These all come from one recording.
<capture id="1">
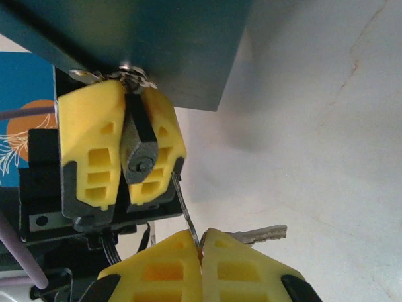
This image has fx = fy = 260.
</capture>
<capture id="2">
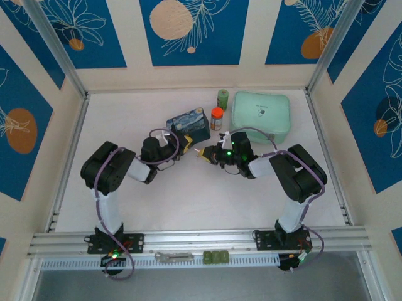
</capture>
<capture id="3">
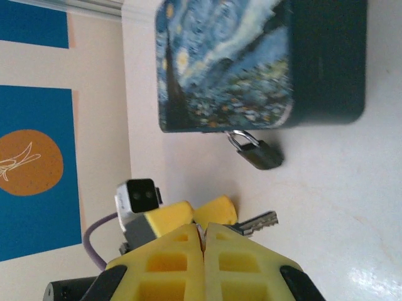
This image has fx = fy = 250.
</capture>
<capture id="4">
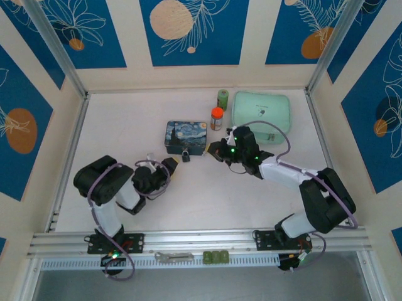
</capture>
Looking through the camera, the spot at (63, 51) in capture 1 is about 97 millimetres away.
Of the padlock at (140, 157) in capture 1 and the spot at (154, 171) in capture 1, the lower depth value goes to the padlock at (140, 157) in capture 1.
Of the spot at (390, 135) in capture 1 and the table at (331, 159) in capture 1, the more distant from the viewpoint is the table at (331, 159) in capture 1.
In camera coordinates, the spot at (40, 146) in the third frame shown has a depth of 610 millimetres.
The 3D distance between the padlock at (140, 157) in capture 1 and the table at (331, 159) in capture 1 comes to 93 millimetres.
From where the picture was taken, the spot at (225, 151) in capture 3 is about 290 millimetres away.
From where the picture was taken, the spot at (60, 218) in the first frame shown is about 146 millimetres away.
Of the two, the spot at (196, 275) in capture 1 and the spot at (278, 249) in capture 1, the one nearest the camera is the spot at (196, 275) in capture 1.
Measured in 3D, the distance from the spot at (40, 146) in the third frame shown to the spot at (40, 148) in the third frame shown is 6 millimetres.
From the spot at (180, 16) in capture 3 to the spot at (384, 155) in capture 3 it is 183 millimetres.
